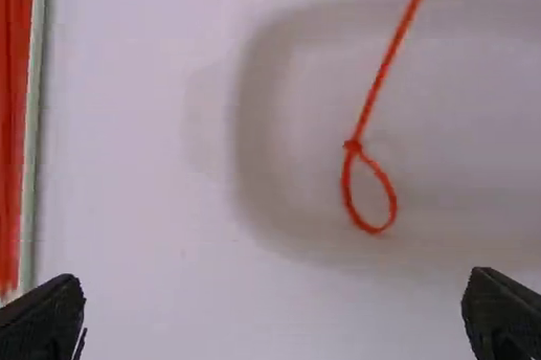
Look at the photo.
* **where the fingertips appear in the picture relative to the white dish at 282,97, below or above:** below
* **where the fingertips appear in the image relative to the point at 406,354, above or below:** above
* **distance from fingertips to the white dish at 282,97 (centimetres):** 16.7
